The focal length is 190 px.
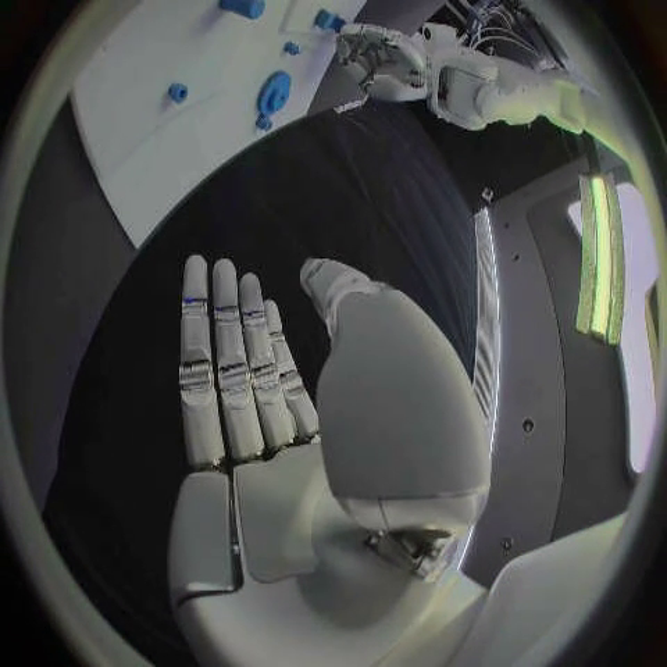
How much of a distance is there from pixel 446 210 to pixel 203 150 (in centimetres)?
193.2

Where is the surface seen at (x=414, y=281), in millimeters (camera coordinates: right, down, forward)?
(491, -234, 998)

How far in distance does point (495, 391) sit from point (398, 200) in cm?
153.5

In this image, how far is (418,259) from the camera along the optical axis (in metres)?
1.050

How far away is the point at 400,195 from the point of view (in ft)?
3.272

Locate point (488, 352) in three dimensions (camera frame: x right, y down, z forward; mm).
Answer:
(1538, 156, 1423)

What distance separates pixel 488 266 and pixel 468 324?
0.830 metres

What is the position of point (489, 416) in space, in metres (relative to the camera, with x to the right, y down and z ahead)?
(1.404, 0.590, 1.219)

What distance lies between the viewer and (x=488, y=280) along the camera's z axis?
5.391 ft

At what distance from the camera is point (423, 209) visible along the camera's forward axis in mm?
1149

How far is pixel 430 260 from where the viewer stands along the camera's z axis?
44.57 inches

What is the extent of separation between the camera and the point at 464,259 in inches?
61.41

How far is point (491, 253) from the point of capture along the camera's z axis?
1.693m

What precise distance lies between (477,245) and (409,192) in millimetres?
1614

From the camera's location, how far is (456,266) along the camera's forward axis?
140.5 cm

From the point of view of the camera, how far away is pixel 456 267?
140.4cm

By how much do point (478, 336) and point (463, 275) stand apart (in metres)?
0.533
